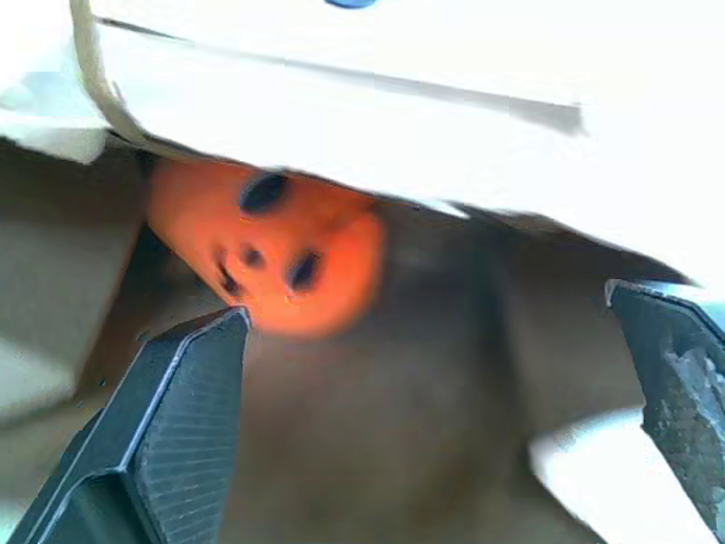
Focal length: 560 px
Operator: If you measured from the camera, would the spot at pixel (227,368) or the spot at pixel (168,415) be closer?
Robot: the spot at pixel (168,415)
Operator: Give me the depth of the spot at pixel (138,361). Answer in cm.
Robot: 7.7 centimetres
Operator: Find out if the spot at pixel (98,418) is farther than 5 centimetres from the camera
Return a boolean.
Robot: true
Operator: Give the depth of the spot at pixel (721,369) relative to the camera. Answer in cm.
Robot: 7.2 centimetres
